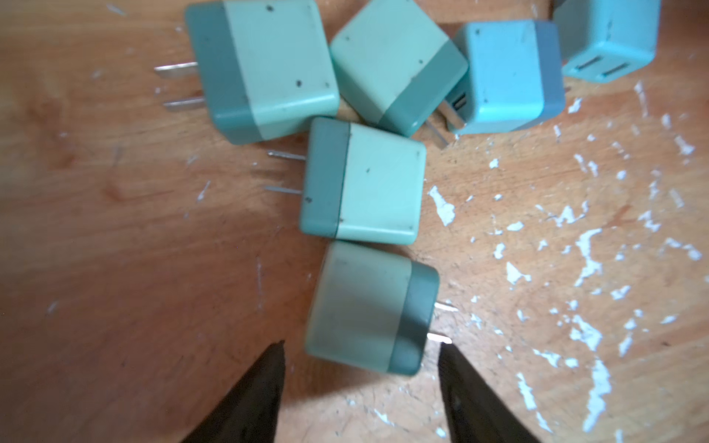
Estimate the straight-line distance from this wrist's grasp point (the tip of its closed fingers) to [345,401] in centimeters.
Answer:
3.5

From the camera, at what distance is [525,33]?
108 millimetres

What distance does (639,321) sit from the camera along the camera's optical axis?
0.490 ft

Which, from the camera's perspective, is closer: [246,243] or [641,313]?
[246,243]

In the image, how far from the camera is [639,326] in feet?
0.49

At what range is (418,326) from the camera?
0.09 meters

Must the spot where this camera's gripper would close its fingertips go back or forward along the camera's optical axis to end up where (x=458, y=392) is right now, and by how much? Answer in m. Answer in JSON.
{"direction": "back", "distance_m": 0.018}

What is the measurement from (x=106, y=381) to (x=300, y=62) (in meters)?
0.13

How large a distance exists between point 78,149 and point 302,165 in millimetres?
85

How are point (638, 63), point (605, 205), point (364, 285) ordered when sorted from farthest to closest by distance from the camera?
point (605, 205) > point (638, 63) > point (364, 285)

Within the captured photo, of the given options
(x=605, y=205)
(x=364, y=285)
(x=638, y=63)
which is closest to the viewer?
(x=364, y=285)

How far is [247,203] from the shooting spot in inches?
4.22

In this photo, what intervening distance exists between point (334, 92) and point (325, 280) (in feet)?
0.21

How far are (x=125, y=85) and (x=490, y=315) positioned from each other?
191 millimetres

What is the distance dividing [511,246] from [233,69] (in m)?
0.15

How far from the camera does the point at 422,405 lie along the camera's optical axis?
4.75 inches

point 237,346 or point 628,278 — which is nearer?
point 237,346

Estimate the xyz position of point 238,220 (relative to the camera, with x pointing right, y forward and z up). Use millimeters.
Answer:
(-51, 106, -2)

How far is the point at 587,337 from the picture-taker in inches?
5.57

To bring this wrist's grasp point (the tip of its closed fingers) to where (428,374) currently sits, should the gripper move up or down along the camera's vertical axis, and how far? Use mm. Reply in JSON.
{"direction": "down", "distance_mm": 23}

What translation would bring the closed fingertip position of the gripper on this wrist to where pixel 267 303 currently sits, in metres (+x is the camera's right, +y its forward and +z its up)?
(-0.039, 0.012, 0.014)

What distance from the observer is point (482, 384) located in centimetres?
7.2

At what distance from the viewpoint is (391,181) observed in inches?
3.68

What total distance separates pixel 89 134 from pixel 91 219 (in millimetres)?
31

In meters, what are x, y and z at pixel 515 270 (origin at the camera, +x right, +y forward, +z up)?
(0.084, 0.133, -0.028)

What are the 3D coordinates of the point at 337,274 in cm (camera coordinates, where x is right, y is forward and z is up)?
(-0.7, 8.9, -2.0)

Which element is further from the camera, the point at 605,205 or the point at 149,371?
the point at 605,205
